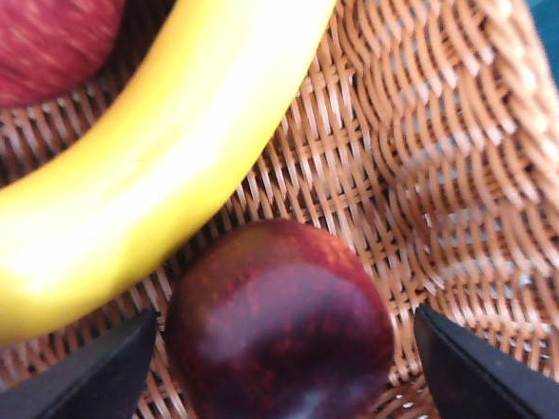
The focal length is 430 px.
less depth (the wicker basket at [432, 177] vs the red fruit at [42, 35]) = red fruit
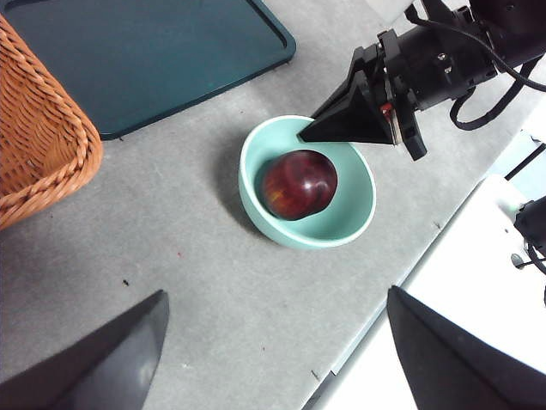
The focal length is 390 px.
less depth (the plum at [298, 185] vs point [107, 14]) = plum at [298, 185]
